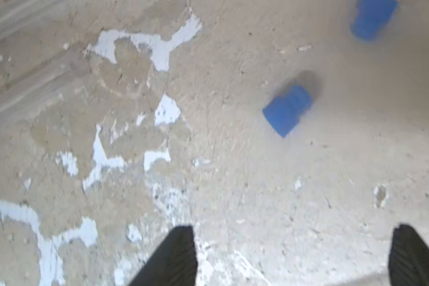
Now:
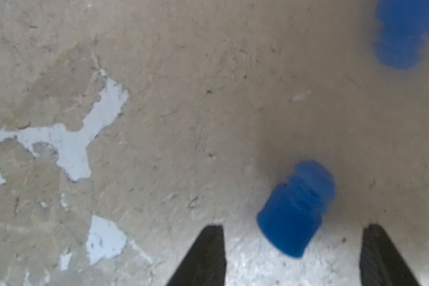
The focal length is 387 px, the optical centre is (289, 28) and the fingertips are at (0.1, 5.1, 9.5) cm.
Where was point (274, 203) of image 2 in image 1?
[275, 106]
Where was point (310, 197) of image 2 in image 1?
[297, 106]
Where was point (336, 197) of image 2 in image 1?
[312, 111]
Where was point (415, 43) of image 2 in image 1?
[376, 28]
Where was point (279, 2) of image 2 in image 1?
out of view
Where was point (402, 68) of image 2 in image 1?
[367, 41]
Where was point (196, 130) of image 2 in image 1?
[237, 55]
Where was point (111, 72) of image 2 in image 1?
[195, 10]
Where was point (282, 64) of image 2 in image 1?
[297, 26]
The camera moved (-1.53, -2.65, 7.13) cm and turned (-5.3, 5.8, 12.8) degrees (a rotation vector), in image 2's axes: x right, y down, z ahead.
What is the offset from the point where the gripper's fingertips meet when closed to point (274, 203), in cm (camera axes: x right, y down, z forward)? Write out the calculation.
In image 1: (275, 106)
Lens distortion: small
Corrected for the turn = (275, 106) rotated by (5.3, -5.8, -12.8) degrees = (250, 75)
Disparity in y = 75 − 203 = -128 px
Pixels from centre = 75 − 28 = 47 px
Depth = (focal length × move down − pixels from centre × move ahead) ÷ disparity = (387 × (-2.65) − 47 × 7.13) ÷ (-128) = (-1025.55 − 335.11) ÷ (-128) = -1360.66 ÷ (-128) = 10.6 cm
Right of the camera ≈ -0.4 cm
Down from the camera ≈ 4.5 cm
Offset = (right, down, depth) − fingertips = (-0.4, 4.5, 10.6) − (0.1, 5.1, 9.5) = (-0.5, -0.6, 1.1) cm
Would the fingertips close on that exact spot? maybe
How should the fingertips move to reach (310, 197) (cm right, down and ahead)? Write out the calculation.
In image 1: (297, 106)
Lens distortion: small
Corrected for the turn = (297, 106) rotated by (5.3, -5.8, -12.8) degrees = (271, 70)
Disparity in y = 70 − 197 = -127 px
Pixels from centre = 70 − 28 = 42 px
Depth = (focal length × move down − pixels from centre × move ahead) ÷ disparity = (387 × (-2.65) − 42 × 7.13) ÷ (-127) = (-1025.55 − 299.46) ÷ (-127) = -1325.01 ÷ (-127) = 10.4 cm
Right of the camera ≈ 0.6 cm
Down from the camera ≈ 4.3 cm
Offset = (right, down, depth) − fingertips = (0.6, 4.3, 10.4) − (0.1, 5.1, 9.5) = (0.5, -0.8, 0.9) cm
Would the fingertips close on that exact spot? maybe
